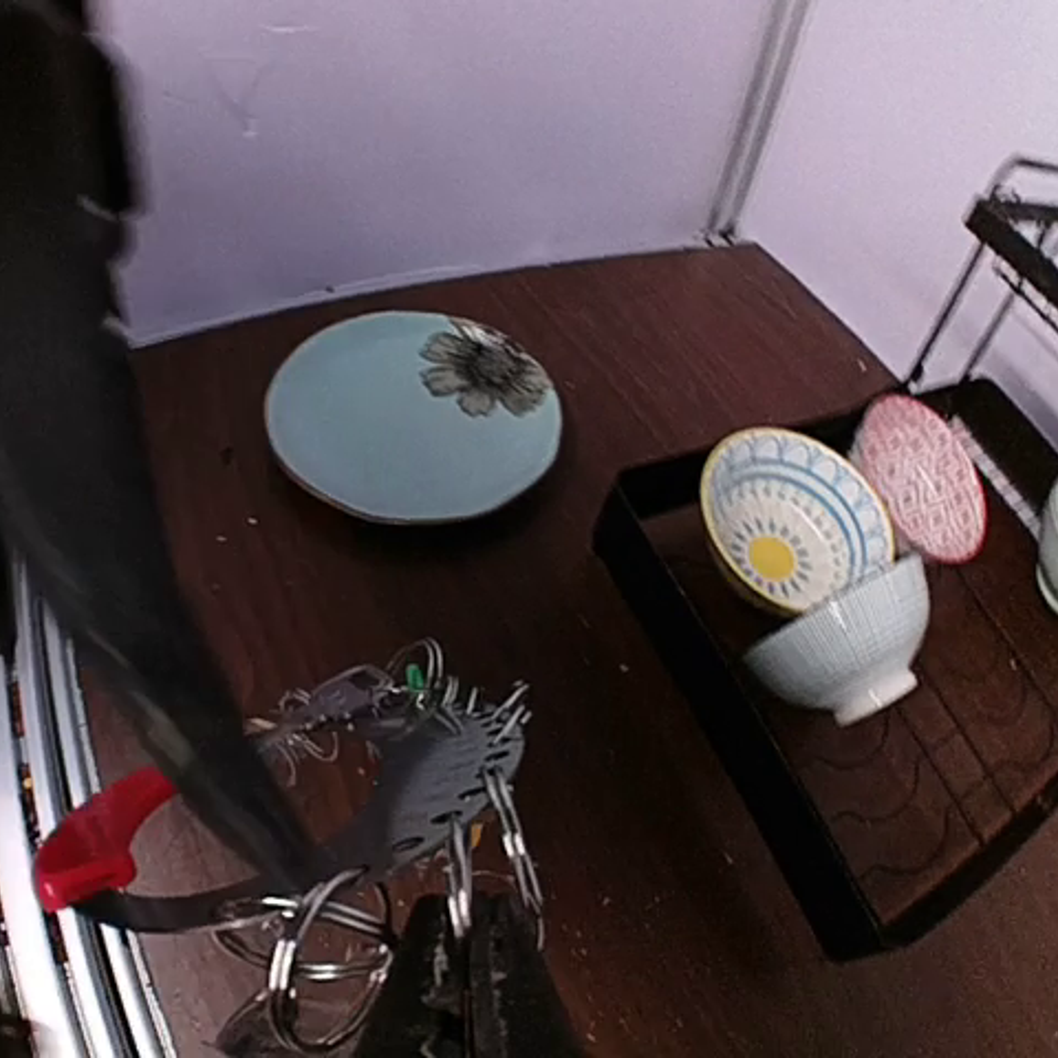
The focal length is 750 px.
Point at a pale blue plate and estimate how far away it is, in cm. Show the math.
Position in the image: (408, 417)
Opposite edges: (267, 418), (560, 418)
Apparent size = 560 − 267 = 293 px
True size ≈ 19.2 cm
Distance from the camera = focal length × true size ÷ apparent size = 750 × 19.2 ÷ 293 = 49.1 cm
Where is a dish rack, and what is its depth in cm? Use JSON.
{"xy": [893, 814], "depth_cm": 33.7}
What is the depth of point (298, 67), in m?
0.487
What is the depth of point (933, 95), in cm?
47.8
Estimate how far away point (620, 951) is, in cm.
30.9
